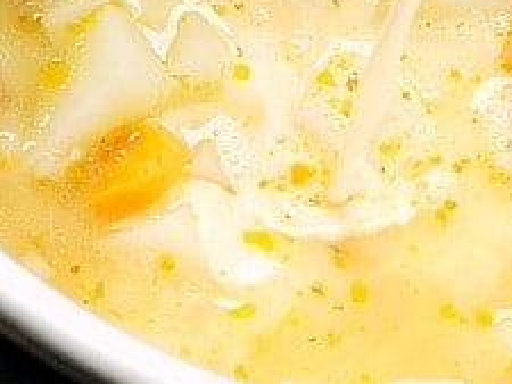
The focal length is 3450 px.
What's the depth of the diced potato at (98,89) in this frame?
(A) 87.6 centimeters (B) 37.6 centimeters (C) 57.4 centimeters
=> (C)
